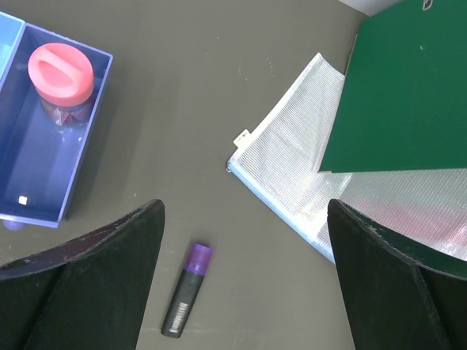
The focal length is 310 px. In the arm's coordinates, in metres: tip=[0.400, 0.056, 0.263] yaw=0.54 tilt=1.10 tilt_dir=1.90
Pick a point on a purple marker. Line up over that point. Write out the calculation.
Purple marker: at (192, 275)
Where the gripper would land: (168, 214)
Offset right in the picture ≈ 0.030 m
Offset up in the picture ≈ -0.068 m
Picture right, in the arm's axes = (cos(yaw), sin(yaw)) = (cos(0.54), sin(0.54)) = (0.858, 0.514)
Picture up, in the arm's axes = (-sin(yaw), cos(yaw)) = (-0.514, 0.858)
Move = offset right × picture right + offset up × picture up = 0.030 × (0.858, 0.514) + (-0.068) × (-0.514, 0.858) = (0.061, -0.043) m
Target = tip + move = (0.400, 0.056) + (0.061, -0.043) = (0.461, 0.013) m
Distance to move = √(0.061² + (-0.043)²) = 0.075 m
Already lined up (within 0.02 m)? 0.075 ≥ 0.02, so no
